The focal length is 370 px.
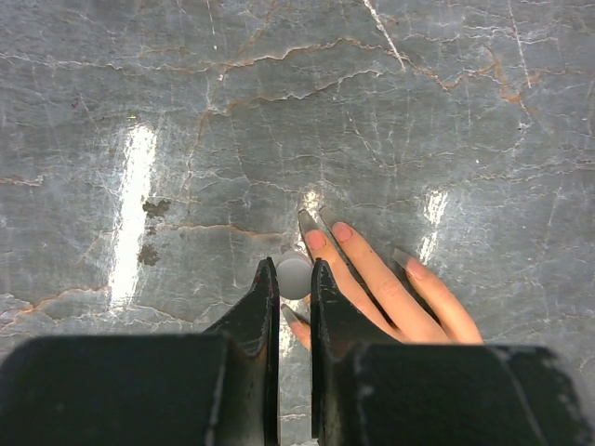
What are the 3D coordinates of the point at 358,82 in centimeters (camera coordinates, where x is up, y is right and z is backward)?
(7.9, 3.1, -20.2)

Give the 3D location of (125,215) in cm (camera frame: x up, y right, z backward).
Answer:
(0.5, -9.1, -18.6)

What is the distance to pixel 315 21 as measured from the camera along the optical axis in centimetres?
18.9

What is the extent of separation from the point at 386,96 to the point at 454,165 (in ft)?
0.207

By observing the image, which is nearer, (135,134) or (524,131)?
(135,134)

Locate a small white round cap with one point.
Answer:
(294,277)

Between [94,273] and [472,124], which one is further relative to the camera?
[472,124]

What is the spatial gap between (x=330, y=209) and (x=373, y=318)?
67mm

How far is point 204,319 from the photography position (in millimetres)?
208

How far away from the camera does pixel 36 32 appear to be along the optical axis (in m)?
0.161

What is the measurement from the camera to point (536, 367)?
0.042 metres

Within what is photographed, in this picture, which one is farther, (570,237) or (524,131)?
(570,237)

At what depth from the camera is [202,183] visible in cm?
19.2

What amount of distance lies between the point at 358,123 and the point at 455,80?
0.066 meters

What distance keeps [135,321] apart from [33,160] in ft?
0.313

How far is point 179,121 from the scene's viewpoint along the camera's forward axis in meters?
0.183

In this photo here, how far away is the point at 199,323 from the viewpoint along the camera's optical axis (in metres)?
0.208

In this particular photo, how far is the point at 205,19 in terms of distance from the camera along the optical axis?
0.176m
